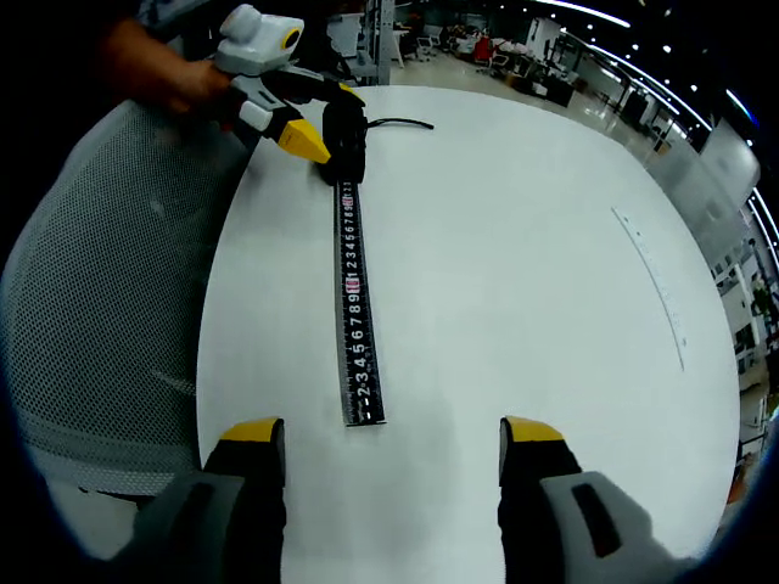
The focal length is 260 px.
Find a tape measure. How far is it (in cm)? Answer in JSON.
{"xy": [360, 386], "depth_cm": 16.0}
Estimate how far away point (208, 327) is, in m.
0.183
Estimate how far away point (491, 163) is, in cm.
31.1
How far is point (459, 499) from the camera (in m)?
0.139
